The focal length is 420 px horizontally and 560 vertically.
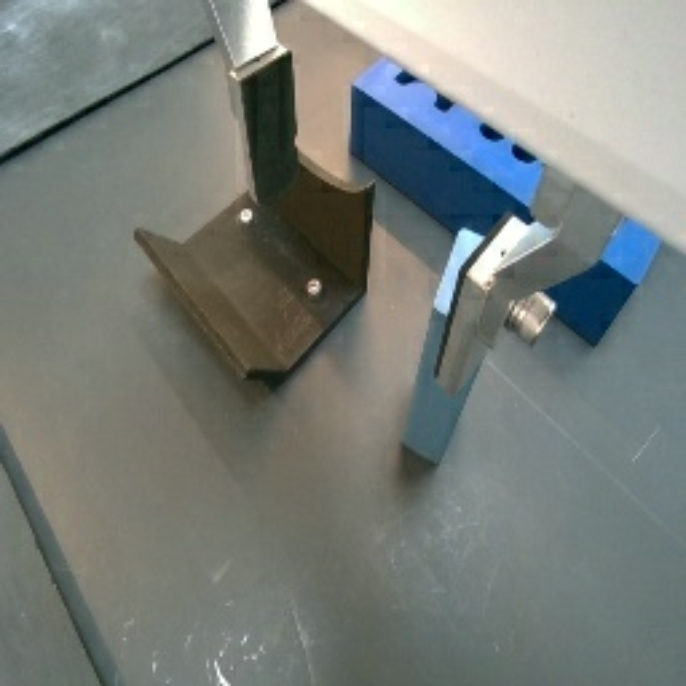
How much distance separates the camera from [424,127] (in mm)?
307

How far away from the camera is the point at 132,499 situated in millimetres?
238

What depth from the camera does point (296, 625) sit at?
0.212 metres

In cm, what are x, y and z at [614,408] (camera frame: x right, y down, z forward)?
(17.9, 3.2, 26.5)

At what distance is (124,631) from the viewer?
210mm

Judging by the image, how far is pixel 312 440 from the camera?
255 mm

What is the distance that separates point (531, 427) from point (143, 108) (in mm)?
397

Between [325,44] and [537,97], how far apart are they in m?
0.444

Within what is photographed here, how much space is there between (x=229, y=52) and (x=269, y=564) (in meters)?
0.184

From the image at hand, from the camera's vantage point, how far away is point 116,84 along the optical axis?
0.404 metres

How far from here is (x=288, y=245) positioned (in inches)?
12.36

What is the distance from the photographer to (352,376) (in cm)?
27.4

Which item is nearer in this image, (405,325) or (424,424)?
(424,424)

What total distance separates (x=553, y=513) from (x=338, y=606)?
5.03 inches

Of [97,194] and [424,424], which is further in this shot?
[97,194]

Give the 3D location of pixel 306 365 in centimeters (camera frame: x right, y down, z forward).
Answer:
(-1.9, 1.1, 27.7)

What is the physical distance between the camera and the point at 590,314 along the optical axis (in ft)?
0.902

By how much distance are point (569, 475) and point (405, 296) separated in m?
0.134

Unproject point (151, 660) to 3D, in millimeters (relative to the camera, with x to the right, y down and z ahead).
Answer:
(-91, 118, 205)

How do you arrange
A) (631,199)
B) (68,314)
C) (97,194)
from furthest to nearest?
(97,194)
(68,314)
(631,199)

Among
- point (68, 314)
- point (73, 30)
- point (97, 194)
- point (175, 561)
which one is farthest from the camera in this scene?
point (73, 30)

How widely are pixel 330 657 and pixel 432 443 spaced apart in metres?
0.099

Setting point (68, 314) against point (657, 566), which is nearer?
point (657, 566)
